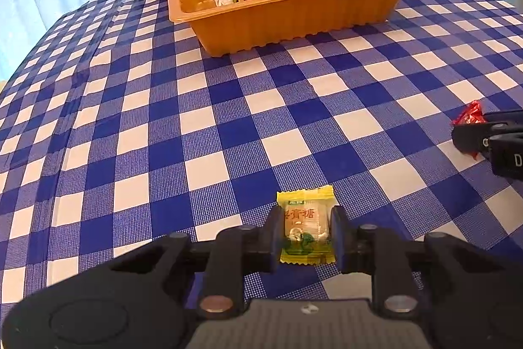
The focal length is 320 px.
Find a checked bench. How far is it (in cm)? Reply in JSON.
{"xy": [148, 123], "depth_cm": 23.6}
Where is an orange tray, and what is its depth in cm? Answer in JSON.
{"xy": [294, 16], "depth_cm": 30.0}
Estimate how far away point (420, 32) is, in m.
0.34
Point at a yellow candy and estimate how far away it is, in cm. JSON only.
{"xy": [305, 229], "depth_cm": 13.8}
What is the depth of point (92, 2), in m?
0.54
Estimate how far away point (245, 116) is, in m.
0.24
